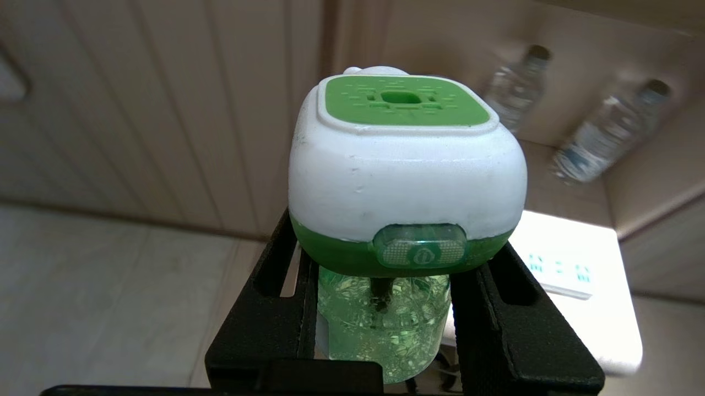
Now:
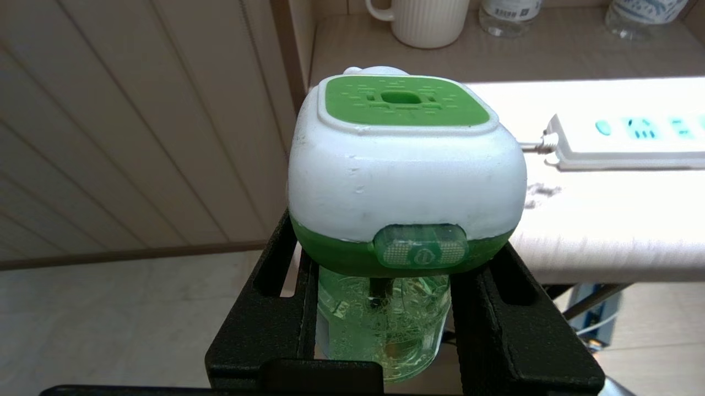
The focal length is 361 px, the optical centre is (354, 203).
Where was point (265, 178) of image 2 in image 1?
[270, 189]
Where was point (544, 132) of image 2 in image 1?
hidden
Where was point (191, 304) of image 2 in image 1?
[178, 276]
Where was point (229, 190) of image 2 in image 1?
[236, 190]
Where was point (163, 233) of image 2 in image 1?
[166, 209]
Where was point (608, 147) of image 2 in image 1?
hidden
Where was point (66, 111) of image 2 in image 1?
[118, 105]
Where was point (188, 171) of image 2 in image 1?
[205, 169]
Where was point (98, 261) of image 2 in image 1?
[100, 218]
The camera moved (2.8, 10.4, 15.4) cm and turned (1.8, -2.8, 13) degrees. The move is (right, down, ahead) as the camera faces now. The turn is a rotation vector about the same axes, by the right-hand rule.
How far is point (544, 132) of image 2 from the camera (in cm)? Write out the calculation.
In image 1: hidden, so can't triangulate
Depth ≈ 36.0 cm
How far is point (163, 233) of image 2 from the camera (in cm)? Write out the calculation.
In image 1: (166, 209)
Lens distortion: small
Without the rotation = (166, 209) rotated by (-1.8, 2.8, -13) degrees = (195, 259)
Shift in x = 195 − 163 = 32 px
Pixels from centre = 195 − 354 = -159 px
Depth = (focal length × move right − pixels from centre × move ahead) / shift = (361 × 2.8 − (-159) × 15.4) / 32 = (1010.8 − (-2448.6)) / 32 = 3459.4 / 32 = 108.1 cm
